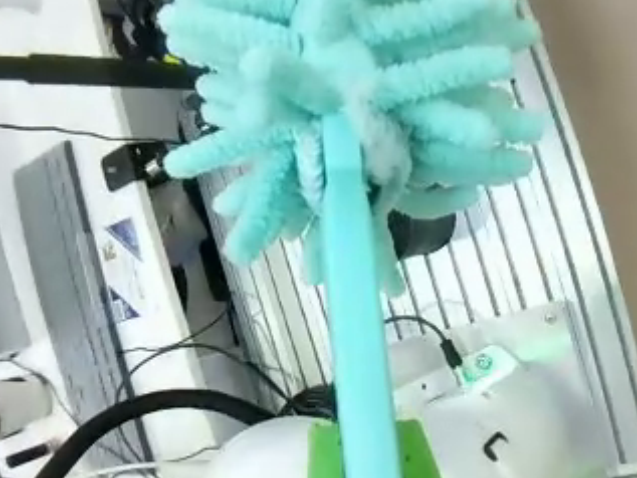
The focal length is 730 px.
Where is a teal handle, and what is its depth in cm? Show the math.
Position in the image: (362, 376)
Endpoints: (338, 419), (394, 412)
Size in the image = sqrt((394 - 338)^2 + (419 - 412)^2) = 56 px
True size: about 1.0 cm
Depth = focal length * true size / size in the image = 730 * 1.0 / 56 = 13.0 cm
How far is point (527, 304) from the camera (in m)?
0.70
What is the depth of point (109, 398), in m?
0.89
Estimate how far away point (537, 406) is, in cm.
65.2
